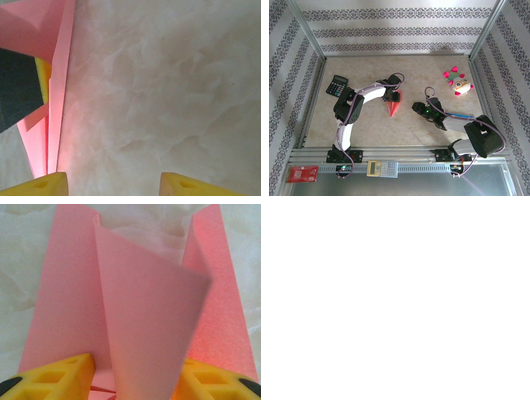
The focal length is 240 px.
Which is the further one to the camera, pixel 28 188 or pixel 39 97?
pixel 39 97

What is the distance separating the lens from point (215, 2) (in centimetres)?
12.0

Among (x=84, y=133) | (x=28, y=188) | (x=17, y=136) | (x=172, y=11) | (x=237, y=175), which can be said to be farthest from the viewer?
(x=17, y=136)

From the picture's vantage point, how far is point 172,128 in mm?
134

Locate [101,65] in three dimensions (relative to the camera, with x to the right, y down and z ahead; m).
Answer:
(-0.023, -0.025, 0.180)

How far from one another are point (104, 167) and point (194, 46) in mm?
102

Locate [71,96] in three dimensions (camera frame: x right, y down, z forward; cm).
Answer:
(-5.3, -0.1, 20.8)

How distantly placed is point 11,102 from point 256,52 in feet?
0.480

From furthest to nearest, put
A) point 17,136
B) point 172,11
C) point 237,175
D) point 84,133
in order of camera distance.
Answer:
point 17,136
point 84,133
point 172,11
point 237,175

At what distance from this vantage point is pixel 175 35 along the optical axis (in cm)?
13.6

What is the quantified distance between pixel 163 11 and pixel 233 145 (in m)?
0.083

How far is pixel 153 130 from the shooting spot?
14.2cm

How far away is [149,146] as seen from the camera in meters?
0.144

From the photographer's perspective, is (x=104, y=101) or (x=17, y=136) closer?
(x=104, y=101)

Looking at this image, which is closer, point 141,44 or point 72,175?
point 141,44

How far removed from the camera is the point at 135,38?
15.7cm

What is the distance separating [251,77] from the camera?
4.21 inches

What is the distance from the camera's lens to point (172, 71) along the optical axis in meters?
0.136

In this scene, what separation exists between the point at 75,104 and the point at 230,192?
5.97 inches

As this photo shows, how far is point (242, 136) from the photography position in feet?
0.355

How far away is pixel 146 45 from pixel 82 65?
0.070 metres

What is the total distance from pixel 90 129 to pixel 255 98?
11.9cm

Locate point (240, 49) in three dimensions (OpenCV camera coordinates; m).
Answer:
(0.050, -0.022, 0.111)
